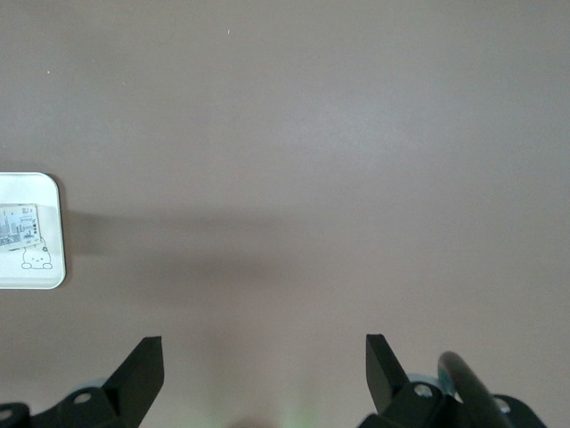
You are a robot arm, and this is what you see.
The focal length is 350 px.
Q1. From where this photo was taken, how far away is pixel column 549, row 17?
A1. 56.1 centimetres

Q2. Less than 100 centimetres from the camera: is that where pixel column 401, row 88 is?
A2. yes

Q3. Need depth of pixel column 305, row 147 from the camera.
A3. 60.7 centimetres

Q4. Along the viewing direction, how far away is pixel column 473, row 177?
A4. 60.5 centimetres

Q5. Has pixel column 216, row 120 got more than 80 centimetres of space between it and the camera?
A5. no

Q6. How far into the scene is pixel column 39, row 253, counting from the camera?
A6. 64.6 centimetres

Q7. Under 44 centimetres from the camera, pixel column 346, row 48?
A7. no

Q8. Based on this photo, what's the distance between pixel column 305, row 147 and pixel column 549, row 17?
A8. 44.8 centimetres

